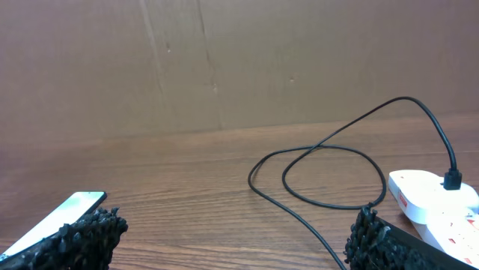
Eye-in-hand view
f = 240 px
How far forward along the approach axis does the phone at pixel (84, 202) sit relative to the gripper's fingertips? Report lengths in m. Tell me briefly.
Answer: 0.272 m more.
Project the fingertip-to-plug at pixel (453, 176) vector onto the approach axis: how long is it? Report lengths in m. Tell me briefly.
Answer: 0.155 m in the pointing direction.
Relative to where the hand is now, is the plug at pixel (453, 176) left or right? Answer in a sentence.
Answer: The answer is right.
For alignment with the phone at pixel (84, 202), what lateral step should the arm take? Report lengths in m. Tell me briefly.
Answer: Just about 0.280 m to the left.
